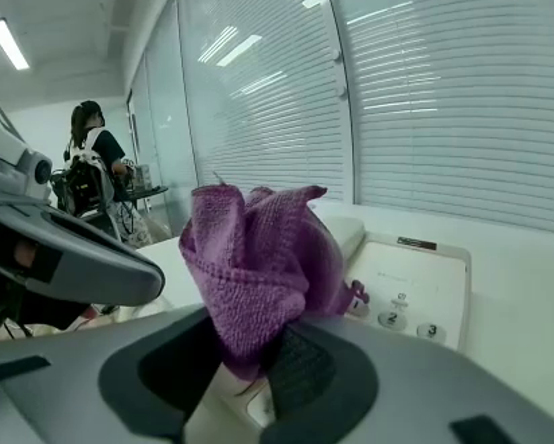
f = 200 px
1. Would the point at x=202, y=73 be farther from the viewpoint than the point at x=397, y=120?
A) No
B) Yes
B
2. Say the depth of the point at x=109, y=221.
A) 2067 millimetres
B) 957 millimetres
C) 9643 millimetres
D) 4465 millimetres
B
3. Of the point at x=98, y=34 and the point at x=330, y=50, which lies nearer to the camera?
A) the point at x=330, y=50
B) the point at x=98, y=34
A
4. What's the distance from my viewpoint to the point at x=114, y=108?
A) 2749 millimetres
B) 991 millimetres
C) 1957 millimetres
D) 1393 millimetres
A
5. What distance separates the point at x=397, y=120 from the point at x=114, y=108?
A) 13345 millimetres
B) 4527 millimetres
C) 9307 millimetres
D) 6491 millimetres
B
6. How far from the point at x=98, y=34 is the point at x=86, y=70?
A) 1987 millimetres
B) 929 millimetres
B
7. What depth does the camera see the point at x=86, y=70 at?
A) 4319 millimetres
B) 2114 millimetres
B
